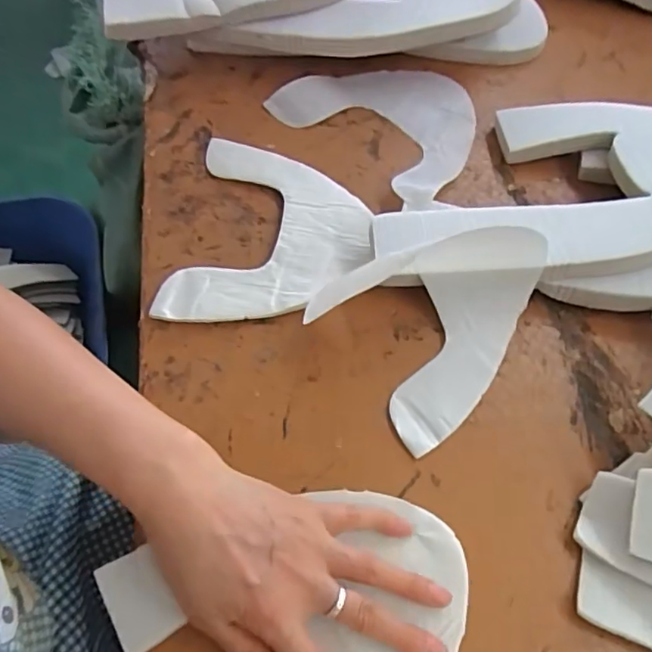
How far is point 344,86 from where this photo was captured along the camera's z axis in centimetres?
57.3

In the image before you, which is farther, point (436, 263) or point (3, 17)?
point (3, 17)

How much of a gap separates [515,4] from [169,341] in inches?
19.19

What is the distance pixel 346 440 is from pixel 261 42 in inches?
15.26

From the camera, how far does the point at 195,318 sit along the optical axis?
17.21 inches

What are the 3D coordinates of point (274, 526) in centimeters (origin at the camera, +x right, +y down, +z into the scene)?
(-2.9, 11.3, 32.6)

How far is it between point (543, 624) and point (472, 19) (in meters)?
0.510

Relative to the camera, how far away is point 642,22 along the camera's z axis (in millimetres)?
652

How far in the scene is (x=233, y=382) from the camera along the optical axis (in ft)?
1.392

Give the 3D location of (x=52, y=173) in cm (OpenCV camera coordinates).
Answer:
(-62.6, -34.8, 131.0)

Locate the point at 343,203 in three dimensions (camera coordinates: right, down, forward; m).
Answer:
(0.015, -0.107, 0.504)

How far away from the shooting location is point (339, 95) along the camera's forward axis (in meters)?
0.565

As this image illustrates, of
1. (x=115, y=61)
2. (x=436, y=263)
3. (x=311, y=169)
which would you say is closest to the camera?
(x=436, y=263)

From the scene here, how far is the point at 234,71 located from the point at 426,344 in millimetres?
336

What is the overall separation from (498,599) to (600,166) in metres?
0.386

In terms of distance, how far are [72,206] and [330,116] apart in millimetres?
743

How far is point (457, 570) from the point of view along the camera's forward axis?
36.0cm

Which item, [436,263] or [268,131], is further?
[268,131]

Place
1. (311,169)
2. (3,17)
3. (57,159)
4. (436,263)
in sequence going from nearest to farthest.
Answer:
1. (436,263)
2. (311,169)
3. (57,159)
4. (3,17)

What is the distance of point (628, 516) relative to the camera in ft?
1.242

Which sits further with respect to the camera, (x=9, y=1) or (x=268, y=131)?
(x=9, y=1)

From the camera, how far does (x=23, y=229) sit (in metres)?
1.119

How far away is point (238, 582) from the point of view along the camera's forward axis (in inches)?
12.04
